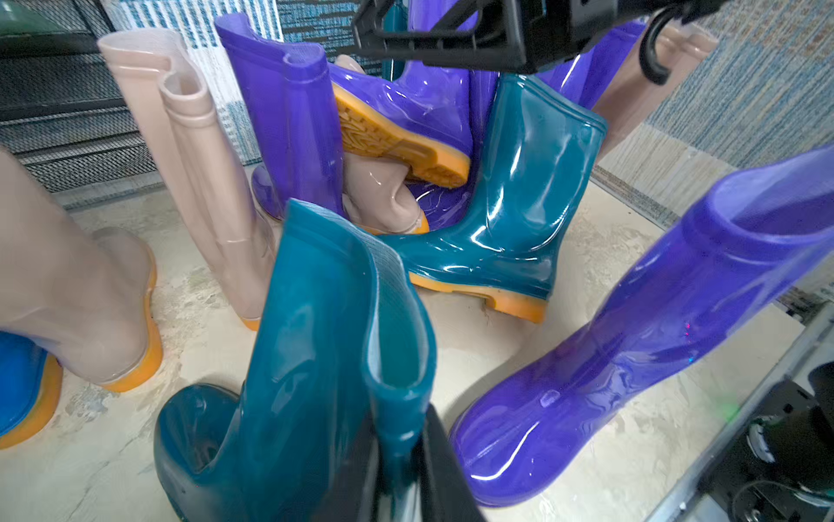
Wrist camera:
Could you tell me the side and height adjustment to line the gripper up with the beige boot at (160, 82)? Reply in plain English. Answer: Shift 7 inches left and 4 inches up.
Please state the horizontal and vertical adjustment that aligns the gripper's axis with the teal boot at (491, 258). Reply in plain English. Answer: Go 4 inches right and 3 inches down.
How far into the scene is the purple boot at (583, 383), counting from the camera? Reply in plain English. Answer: Around 10 inches.
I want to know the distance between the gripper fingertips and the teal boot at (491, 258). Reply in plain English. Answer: The gap is 11 inches.
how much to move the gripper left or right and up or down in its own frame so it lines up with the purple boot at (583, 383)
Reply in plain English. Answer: It's 6 inches right and 4 inches down.
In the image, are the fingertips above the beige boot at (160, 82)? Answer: No.
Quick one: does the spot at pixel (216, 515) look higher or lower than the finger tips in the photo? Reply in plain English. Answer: The spot at pixel (216, 515) is lower in the photo.
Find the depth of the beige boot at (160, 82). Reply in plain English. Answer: It's 8 inches away.
